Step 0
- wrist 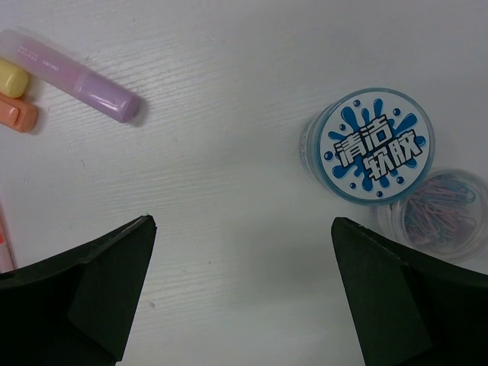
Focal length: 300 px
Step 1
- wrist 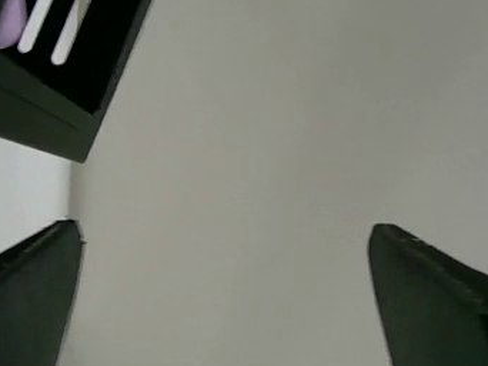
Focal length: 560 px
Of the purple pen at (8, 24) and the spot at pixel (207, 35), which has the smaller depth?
purple pen at (8, 24)
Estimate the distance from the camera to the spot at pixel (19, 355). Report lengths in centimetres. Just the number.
11
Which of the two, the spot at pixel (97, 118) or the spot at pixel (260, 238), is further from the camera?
spot at pixel (260, 238)
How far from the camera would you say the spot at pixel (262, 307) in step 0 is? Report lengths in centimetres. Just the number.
25
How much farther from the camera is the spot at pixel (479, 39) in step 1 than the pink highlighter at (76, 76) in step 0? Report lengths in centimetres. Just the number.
15
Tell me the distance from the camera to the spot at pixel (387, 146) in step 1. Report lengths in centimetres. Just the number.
44
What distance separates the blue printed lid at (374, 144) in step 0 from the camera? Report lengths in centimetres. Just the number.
16
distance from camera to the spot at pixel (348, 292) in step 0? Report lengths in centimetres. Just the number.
13
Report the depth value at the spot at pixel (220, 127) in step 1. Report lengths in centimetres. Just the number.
47
